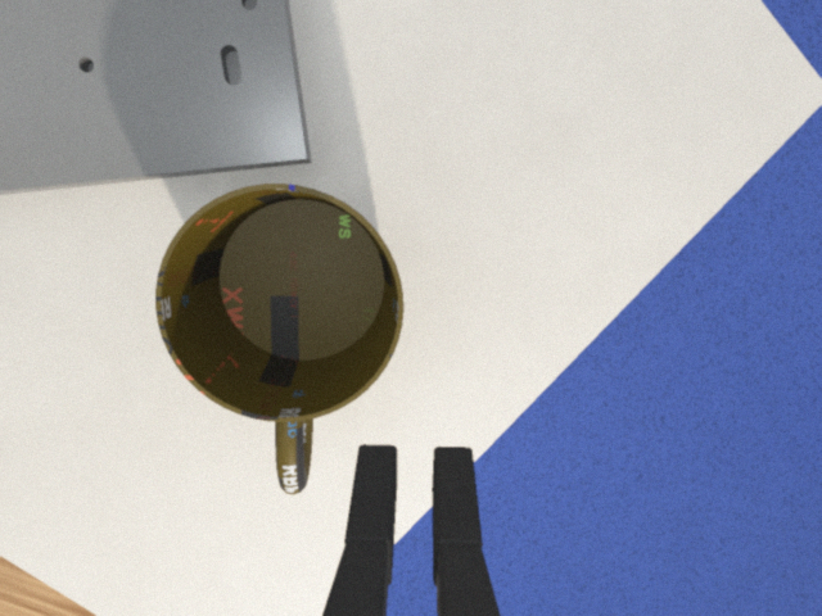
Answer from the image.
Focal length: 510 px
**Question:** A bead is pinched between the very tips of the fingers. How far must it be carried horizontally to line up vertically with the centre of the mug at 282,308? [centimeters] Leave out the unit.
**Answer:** 5

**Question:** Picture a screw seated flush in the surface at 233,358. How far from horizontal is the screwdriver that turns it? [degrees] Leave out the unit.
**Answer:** 3

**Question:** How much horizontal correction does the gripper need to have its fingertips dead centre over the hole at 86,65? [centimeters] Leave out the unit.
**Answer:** 16

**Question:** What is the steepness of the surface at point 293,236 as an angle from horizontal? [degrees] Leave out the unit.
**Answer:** 0

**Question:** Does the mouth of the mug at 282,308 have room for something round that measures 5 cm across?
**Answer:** yes

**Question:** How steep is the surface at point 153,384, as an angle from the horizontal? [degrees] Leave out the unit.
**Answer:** 0

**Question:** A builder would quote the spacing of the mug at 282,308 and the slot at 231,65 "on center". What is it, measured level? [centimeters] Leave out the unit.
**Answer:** 9

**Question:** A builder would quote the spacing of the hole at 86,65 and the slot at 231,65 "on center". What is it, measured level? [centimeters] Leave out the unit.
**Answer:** 5

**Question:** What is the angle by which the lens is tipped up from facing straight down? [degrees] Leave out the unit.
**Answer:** 13

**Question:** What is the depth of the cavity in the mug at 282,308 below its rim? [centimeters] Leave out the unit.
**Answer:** 6

